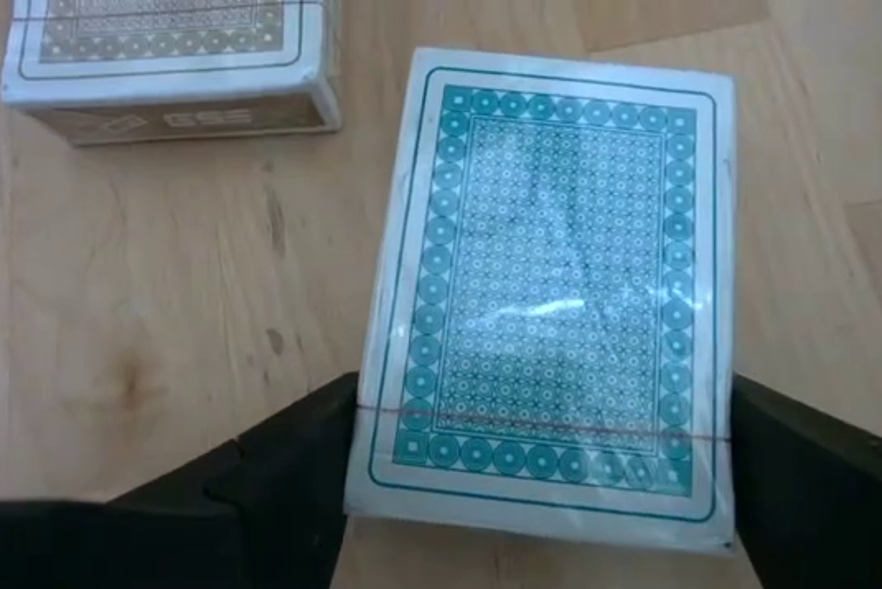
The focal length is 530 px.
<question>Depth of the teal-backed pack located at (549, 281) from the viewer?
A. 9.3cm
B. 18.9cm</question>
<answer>A</answer>
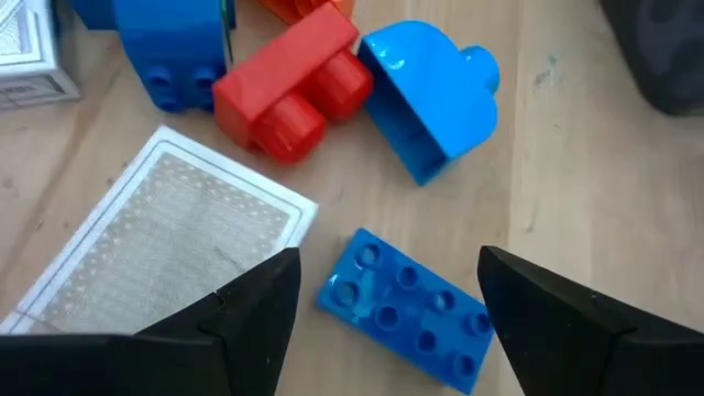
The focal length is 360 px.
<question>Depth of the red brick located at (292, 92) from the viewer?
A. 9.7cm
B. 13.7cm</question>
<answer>B</answer>
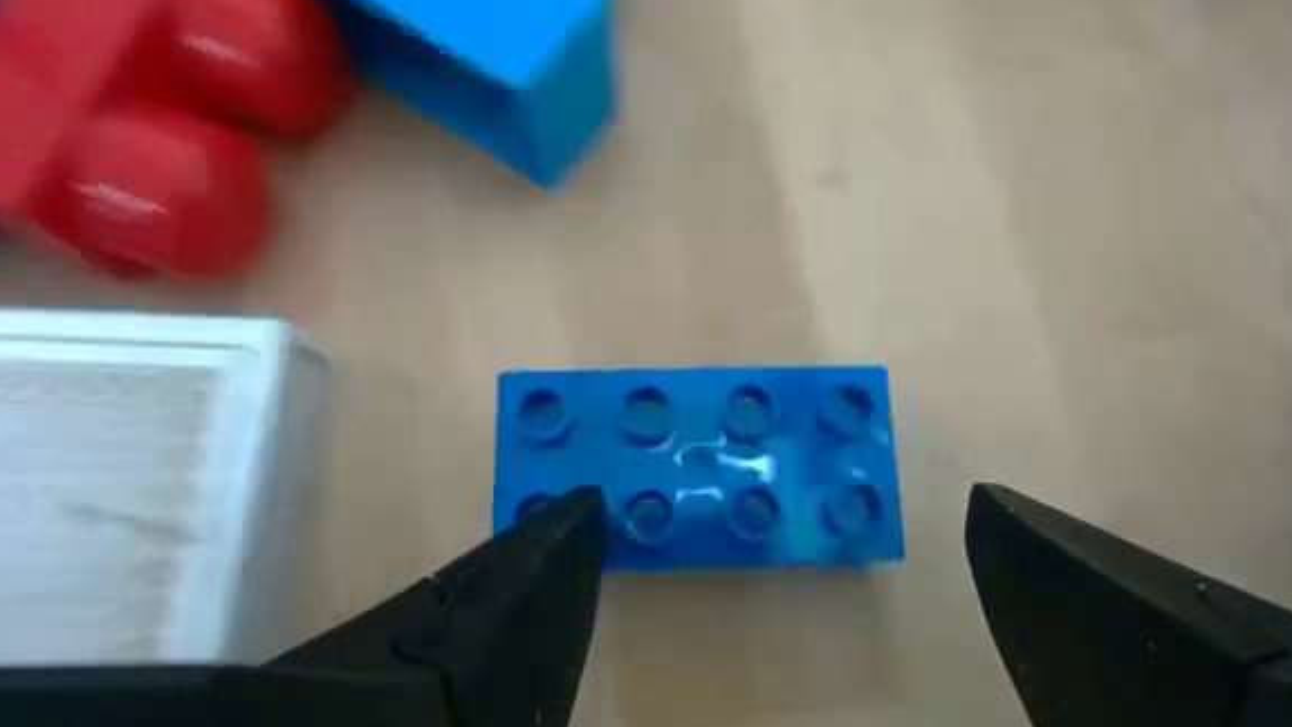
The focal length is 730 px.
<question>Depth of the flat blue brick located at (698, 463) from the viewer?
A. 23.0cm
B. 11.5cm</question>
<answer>B</answer>
